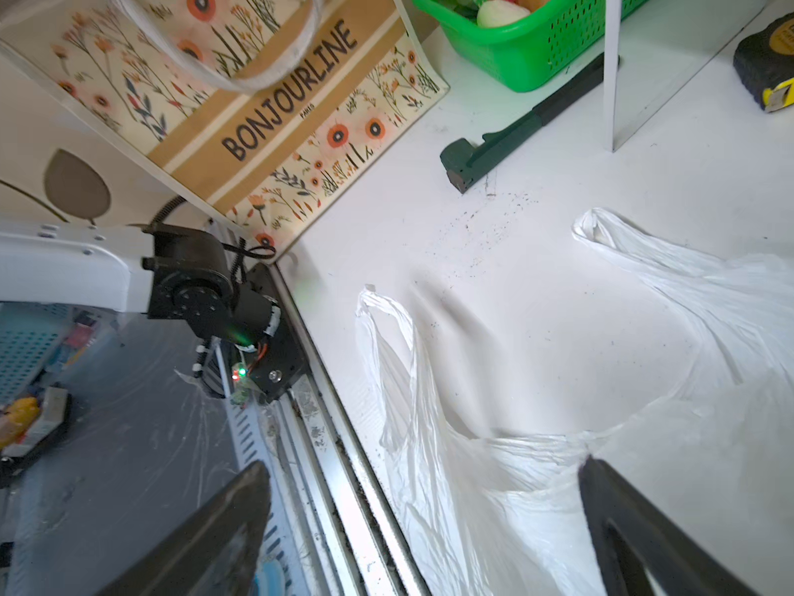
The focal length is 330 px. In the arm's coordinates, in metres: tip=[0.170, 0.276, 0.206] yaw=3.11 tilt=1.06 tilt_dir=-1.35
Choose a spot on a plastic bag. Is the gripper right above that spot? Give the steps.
Plastic bag: at (485, 497)
Where the gripper would land: (523, 492)
Offset right in the image ~ -0.024 m
Offset up in the image ~ -0.003 m
Image right, in the arm's axes = (cos(yaw), sin(yaw)) = (cos(3.11), sin(3.11)) = (-1.000, 0.032)
Image up, in the arm's axes = (-sin(yaw), cos(yaw)) = (-0.032, -1.000)
Move = offset right * image right + offset up * image up = -0.024 * (-1.000, 0.032) + (-0.003) * (-0.032, -1.000) = (0.024, 0.002) m
Target = tip + move = (0.170, 0.276) + (0.024, 0.002) = (0.194, 0.278) m
Distance to move = sqrt(0.024**2 + 0.002**2) = 0.024 m
Lined up (within 0.02 m)? 0.024 >= 0.02, so no
